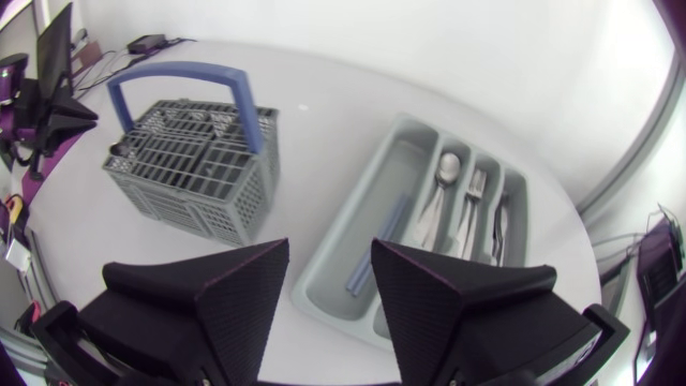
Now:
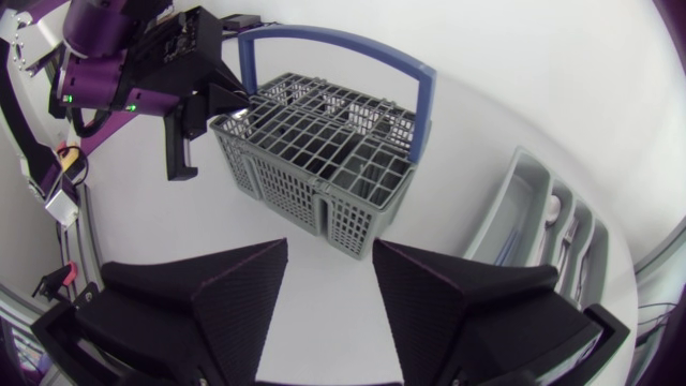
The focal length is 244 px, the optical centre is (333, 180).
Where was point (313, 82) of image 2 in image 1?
[178, 103]
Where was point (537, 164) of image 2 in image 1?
[423, 126]
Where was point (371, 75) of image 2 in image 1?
[255, 78]
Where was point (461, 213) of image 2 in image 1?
[342, 190]
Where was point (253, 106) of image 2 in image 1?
[131, 141]
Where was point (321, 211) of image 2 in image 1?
[196, 216]
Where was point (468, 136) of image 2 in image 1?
[350, 115]
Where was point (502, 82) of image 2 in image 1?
[387, 54]
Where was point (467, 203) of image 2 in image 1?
[348, 178]
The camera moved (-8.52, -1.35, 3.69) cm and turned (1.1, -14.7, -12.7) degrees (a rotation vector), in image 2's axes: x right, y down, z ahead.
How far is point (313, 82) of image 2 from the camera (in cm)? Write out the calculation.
In image 1: (178, 103)
Lens distortion: too large to triangulate
Depth by eye ~ 30.9 cm
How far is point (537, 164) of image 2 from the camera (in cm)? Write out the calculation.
In image 1: (423, 126)
Lens distortion: too large to triangulate
Depth by eye ~ 31.9 cm
